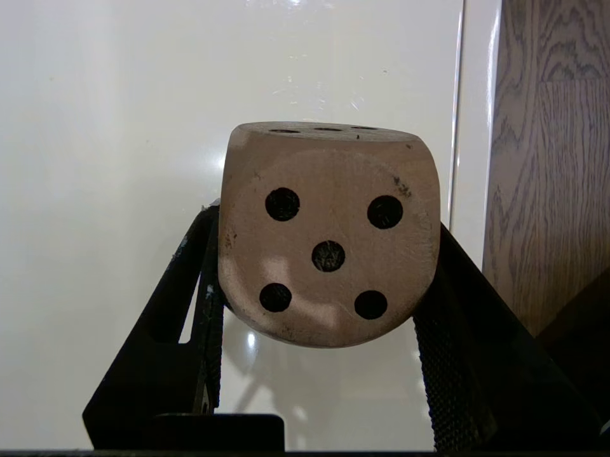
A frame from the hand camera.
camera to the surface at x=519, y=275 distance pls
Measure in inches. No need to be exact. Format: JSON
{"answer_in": 25}
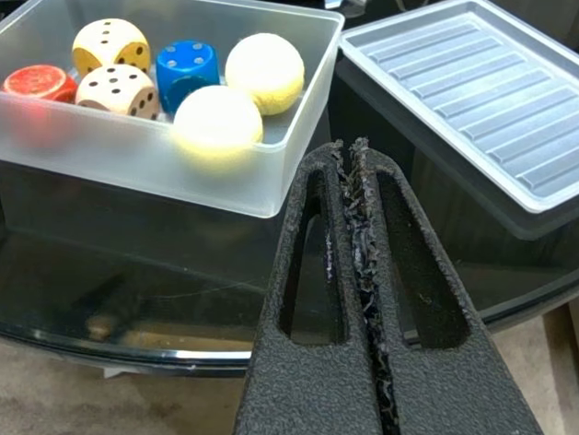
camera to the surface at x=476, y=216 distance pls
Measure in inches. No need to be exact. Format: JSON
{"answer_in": 17}
